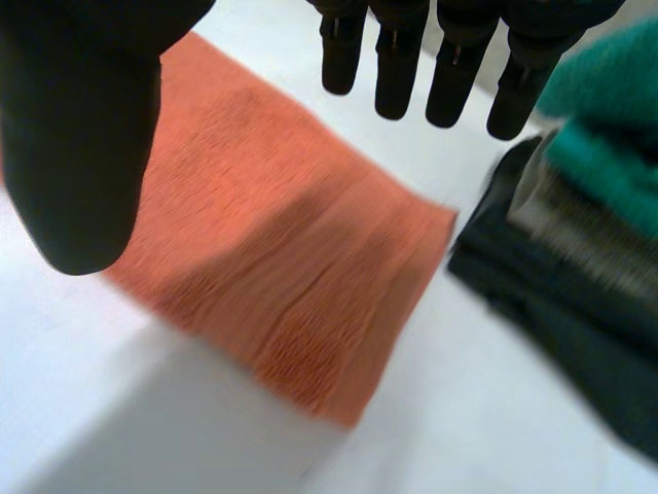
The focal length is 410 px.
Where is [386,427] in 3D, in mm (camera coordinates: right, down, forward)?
(27, 82, 181)

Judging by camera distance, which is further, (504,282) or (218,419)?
(504,282)

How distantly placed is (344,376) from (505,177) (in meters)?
0.262

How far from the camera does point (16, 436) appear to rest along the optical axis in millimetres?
129

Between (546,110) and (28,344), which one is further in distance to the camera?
(546,110)

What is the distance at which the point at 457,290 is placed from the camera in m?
0.261

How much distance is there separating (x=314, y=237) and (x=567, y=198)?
0.149m

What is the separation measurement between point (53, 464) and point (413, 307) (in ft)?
0.583

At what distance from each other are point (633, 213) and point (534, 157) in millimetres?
134

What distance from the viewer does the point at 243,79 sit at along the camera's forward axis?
1.060 feet

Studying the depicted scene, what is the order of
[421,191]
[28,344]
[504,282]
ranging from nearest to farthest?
[28,344] < [504,282] < [421,191]

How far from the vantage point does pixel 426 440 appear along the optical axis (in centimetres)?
18.4

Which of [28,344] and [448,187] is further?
[448,187]

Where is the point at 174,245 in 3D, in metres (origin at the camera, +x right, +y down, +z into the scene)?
(-0.074, 0.001, 0.198)

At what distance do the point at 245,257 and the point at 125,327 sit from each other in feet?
0.217

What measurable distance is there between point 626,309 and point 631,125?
101 millimetres

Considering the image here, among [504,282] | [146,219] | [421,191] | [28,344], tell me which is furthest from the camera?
[421,191]

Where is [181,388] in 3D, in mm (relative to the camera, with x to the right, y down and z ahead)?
(-56, 56, 157)

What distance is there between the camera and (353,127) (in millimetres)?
351

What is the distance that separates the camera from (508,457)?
0.642 feet

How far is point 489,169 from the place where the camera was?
1.342ft

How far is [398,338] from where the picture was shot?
0.217 m

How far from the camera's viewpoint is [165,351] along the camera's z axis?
0.164 metres
